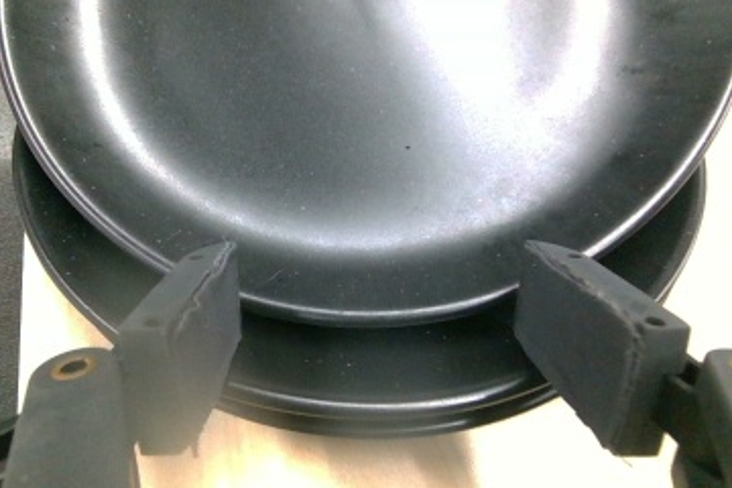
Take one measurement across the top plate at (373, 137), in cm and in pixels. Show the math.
Real size ≈ 15.8 cm
Edges: (41, 163), (696, 163)
Size in the image = 696 - 41 = 655 px
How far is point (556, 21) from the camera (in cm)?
14.0
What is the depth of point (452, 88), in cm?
13.8
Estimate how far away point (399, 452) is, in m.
0.119
